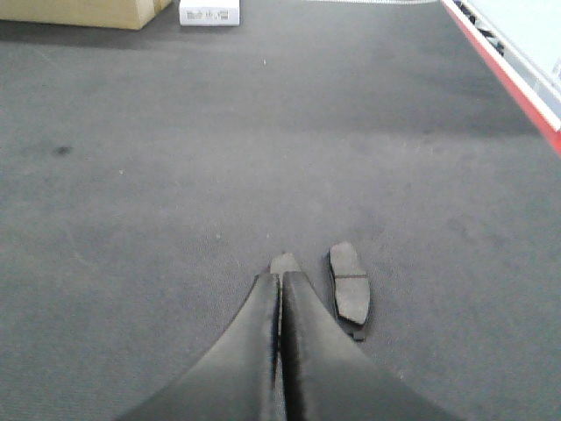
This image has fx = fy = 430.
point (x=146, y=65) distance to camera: 83.5 centimeters
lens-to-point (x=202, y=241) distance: 47.4 centimeters
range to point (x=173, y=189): 54.3 centimeters
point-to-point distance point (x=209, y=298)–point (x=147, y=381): 9.1 centimeters
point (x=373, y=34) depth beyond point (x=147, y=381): 65.2 centimeters
